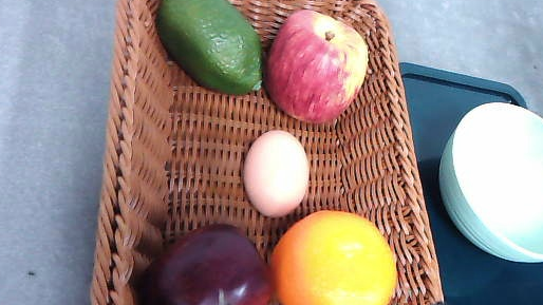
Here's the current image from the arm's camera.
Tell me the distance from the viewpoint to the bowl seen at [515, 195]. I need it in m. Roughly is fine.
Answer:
~0.44 metres.
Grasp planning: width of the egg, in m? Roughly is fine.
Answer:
~0.04 metres.
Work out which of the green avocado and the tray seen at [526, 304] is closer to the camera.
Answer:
The green avocado.
